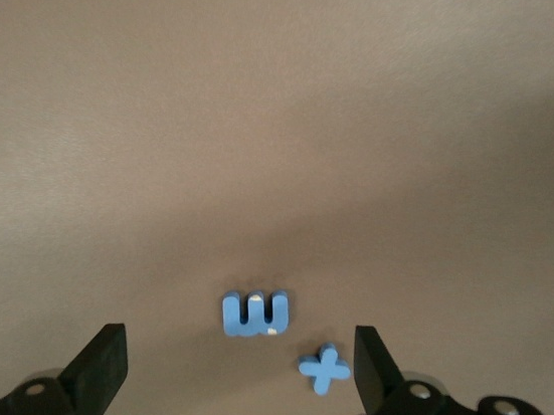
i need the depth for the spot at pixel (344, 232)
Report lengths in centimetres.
22.0
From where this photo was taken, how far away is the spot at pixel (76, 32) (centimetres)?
19.5
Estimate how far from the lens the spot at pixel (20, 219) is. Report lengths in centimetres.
21.1
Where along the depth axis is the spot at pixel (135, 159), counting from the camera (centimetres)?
20.8
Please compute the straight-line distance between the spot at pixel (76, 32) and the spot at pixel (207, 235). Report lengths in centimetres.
12.6
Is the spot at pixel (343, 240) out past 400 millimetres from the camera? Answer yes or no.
No.
